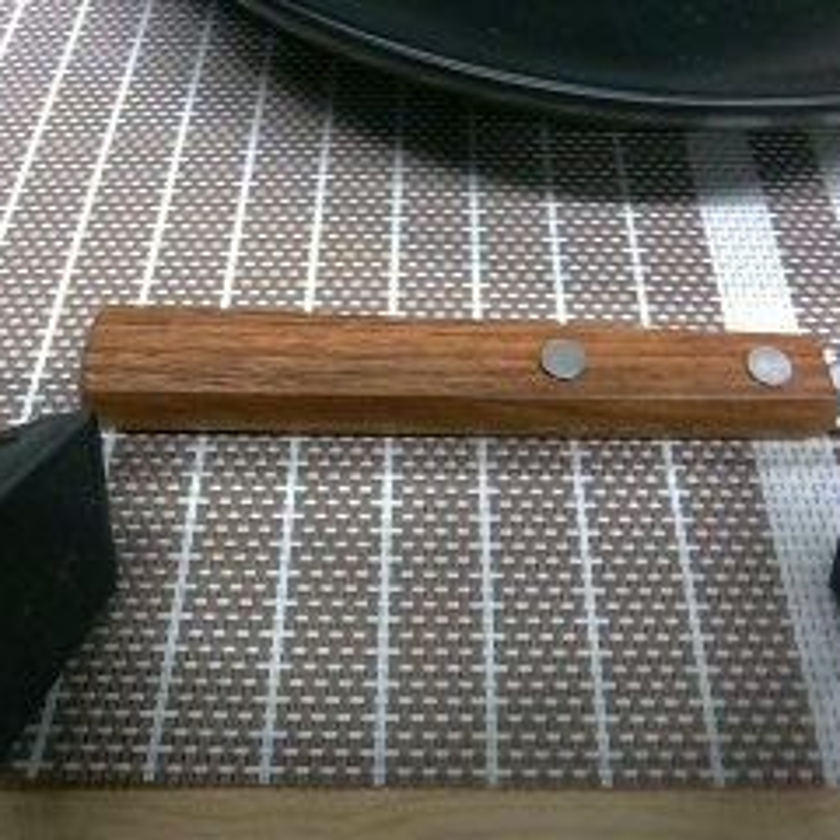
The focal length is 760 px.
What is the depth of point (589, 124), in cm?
13.5
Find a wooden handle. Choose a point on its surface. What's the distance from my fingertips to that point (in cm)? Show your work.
Where the fingertips would meet: at (467, 471), depth ≈ 11.4 cm
Wooden handle: at (456, 372), depth ≈ 9.8 cm
Forward = object depth - fingertip depth = 9.8 - 11.4 = -1.6 cm
Right of the fingertips ≈ -0.3 cm
Down from the fingertips ≈ -1.4 cm
Distance = √(forward² + right² + down²) = √((-1.6)² + (-0.3)² + (-1.4)²) = 2.1 cm
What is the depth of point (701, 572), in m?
0.097
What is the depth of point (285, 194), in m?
0.128
